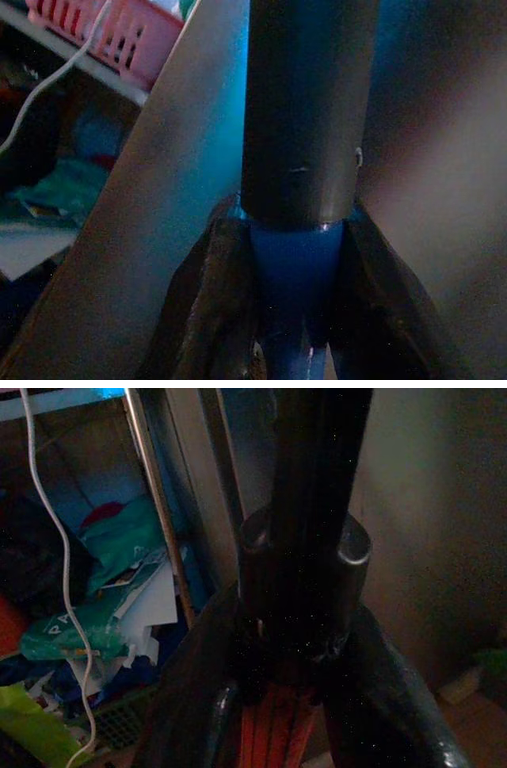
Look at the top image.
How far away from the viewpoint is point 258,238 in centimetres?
6.6

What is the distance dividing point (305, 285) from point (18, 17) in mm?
632

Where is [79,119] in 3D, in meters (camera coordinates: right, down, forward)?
(-0.480, -0.183, 0.867)

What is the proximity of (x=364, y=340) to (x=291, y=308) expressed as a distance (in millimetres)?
16

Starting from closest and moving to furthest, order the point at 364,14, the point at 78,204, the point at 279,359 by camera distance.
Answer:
the point at 364,14
the point at 279,359
the point at 78,204

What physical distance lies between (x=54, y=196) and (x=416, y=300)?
699 millimetres

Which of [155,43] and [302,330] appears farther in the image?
[155,43]

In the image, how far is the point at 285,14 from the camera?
5.5 centimetres

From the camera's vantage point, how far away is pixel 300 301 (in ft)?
0.23

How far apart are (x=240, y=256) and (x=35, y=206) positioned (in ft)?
2.25

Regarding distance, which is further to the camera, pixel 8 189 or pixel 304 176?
pixel 8 189

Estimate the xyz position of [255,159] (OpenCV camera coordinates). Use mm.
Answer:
(0, -5, 62)

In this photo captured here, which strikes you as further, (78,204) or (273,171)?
(78,204)

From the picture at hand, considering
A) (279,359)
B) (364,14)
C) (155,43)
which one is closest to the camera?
(364,14)

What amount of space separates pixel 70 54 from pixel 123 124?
39.2 centimetres

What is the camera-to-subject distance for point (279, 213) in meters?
0.06

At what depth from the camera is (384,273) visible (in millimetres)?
60

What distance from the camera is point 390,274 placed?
60 mm

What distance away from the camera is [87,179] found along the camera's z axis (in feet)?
2.25

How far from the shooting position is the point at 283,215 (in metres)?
0.06

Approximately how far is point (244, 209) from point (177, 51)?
230 mm

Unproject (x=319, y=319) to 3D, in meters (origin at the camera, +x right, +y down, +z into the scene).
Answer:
(0.015, 0.031, 0.073)

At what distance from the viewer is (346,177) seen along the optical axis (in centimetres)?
6.3
